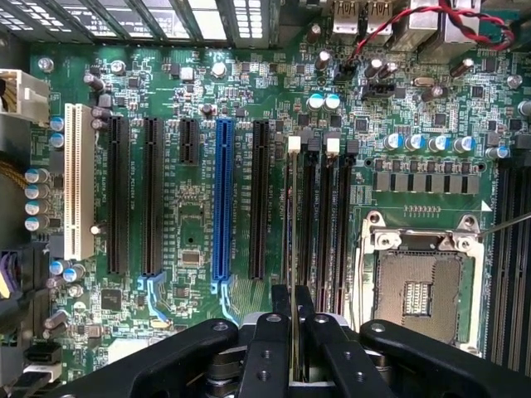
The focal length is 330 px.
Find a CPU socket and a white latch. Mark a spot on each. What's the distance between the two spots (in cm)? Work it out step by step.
CPU socket: pixel (418, 295), depth ≈ 19.2 cm
White latch: pixel (293, 143), depth ≈ 17.3 cm
Difference in the image plane ≈ 11.5 cm
Depth difference = 19.2 − 17.3 = 1.9 cm
Total distance = √(difference in the image plane² + depth difference²) = √(11.5² + 1.9²) = 11.7 cm
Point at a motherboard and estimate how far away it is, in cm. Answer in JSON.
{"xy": [195, 224], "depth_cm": 19.3}
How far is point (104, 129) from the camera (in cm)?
18.4
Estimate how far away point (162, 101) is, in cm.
18.9
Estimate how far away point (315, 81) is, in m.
0.188
